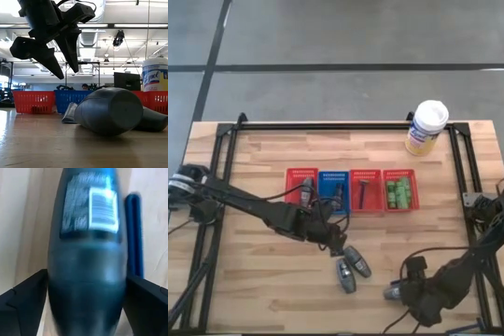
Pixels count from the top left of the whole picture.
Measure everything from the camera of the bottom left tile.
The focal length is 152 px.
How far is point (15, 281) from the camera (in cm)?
10.9
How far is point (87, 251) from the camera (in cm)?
7.3
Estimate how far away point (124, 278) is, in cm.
8.2
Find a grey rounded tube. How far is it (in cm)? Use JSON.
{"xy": [87, 247], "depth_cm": 7.3}
